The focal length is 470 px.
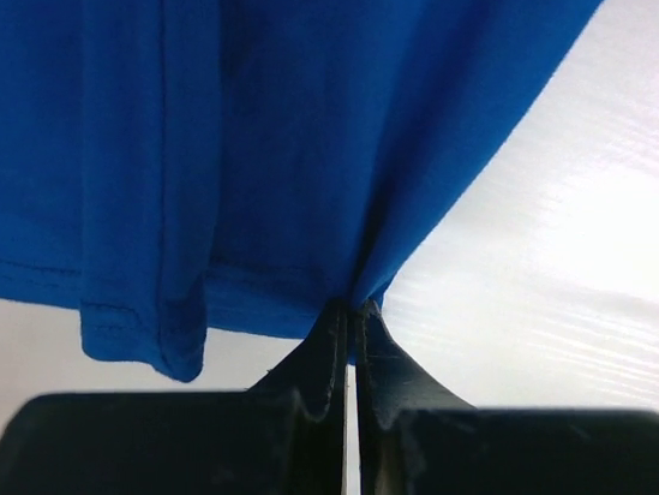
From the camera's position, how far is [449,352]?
0.172 m

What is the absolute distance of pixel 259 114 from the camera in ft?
0.388

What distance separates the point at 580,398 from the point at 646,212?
9.4 centimetres

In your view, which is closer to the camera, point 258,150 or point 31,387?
point 258,150

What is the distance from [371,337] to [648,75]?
91 mm

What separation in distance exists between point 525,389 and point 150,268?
0.149 meters

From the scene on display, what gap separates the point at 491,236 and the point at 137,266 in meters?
0.104

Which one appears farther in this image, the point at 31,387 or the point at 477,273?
the point at 31,387

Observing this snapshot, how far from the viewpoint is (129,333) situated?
148 mm

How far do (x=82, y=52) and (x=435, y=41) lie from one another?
3.16 inches

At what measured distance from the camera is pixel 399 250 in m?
0.132

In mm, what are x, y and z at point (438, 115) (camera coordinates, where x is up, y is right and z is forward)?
(32, 27, 113)

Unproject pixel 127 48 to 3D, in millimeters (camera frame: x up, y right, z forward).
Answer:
(44, -45, 106)

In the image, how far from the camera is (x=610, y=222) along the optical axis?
0.135 meters

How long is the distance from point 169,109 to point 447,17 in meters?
0.067

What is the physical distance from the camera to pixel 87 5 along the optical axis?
10.1 centimetres

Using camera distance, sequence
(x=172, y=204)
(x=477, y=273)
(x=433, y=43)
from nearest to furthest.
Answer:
(x=433, y=43)
(x=172, y=204)
(x=477, y=273)

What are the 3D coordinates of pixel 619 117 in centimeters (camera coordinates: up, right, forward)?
(3.3, 7.4, 11.5)

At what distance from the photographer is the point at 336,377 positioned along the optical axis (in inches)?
3.39

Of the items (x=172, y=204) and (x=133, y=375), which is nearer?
(x=172, y=204)

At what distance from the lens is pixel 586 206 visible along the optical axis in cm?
13.2

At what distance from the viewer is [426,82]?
11.1cm

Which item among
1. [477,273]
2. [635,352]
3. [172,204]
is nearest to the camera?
[172,204]
